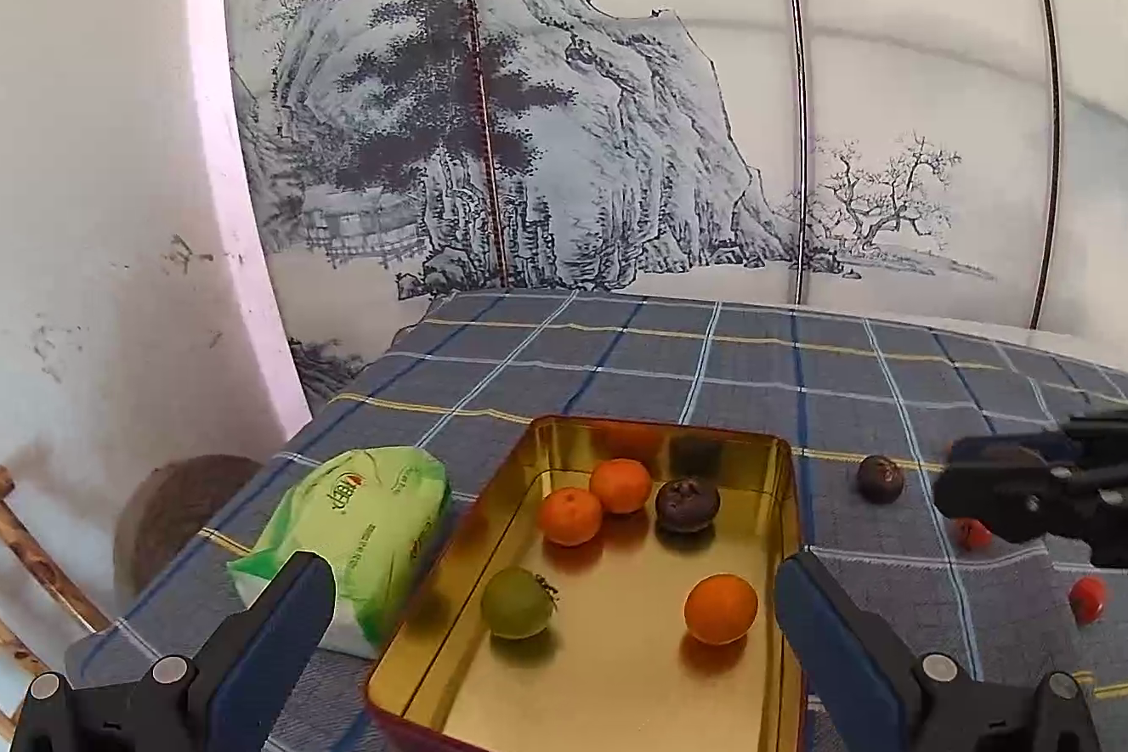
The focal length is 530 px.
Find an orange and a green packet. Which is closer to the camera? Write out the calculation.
Orange: pixel (620, 485), depth ≈ 32.3 cm
Green packet: pixel (365, 511), depth ≈ 27.3 cm
Depths: 27.3 < 32.3
Answer: green packet
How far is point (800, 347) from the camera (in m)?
0.555
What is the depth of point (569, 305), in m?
0.725
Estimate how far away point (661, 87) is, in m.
0.670
